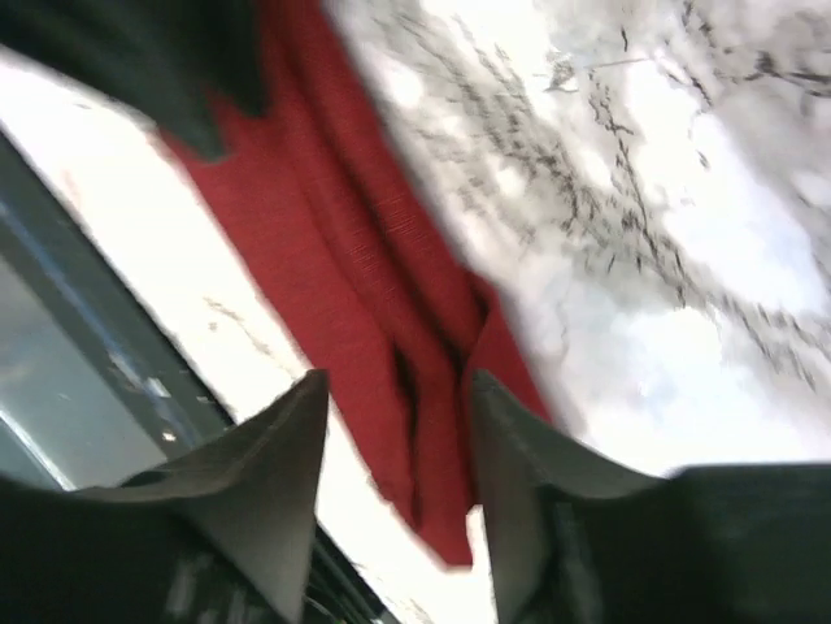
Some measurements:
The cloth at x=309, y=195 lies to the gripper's left.
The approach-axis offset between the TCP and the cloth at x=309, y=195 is 0.058 meters.
